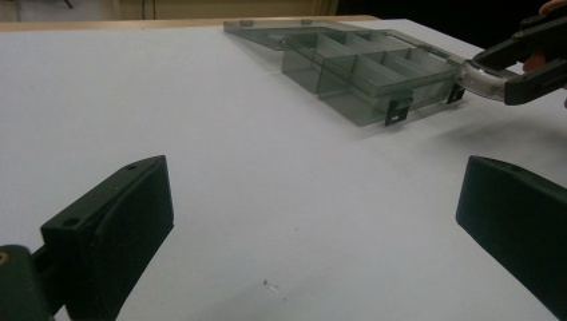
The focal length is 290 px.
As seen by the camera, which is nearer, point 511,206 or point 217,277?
point 511,206

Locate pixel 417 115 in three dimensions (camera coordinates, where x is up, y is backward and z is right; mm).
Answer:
(47, -304, 141)

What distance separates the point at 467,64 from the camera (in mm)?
249

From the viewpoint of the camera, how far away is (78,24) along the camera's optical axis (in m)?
0.390

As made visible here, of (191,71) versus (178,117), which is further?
(191,71)

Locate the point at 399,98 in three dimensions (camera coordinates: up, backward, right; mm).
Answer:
(56, -260, 104)

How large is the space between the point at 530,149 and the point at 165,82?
1.202 ft

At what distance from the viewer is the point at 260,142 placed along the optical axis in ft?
0.740

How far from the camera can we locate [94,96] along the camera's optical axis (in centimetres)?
23.7

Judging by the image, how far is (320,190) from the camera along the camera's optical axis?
19.5cm

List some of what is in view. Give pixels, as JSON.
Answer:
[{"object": "box", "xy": [364, 74]}]

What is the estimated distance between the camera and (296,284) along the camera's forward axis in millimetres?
142

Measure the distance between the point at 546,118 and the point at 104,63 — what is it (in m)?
0.505

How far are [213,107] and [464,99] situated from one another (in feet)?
1.012

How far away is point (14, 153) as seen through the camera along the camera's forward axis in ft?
0.580

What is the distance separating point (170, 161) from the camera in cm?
19.4

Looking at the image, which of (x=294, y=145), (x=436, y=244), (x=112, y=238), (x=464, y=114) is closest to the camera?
(x=112, y=238)

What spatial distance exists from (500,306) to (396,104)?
0.167 m
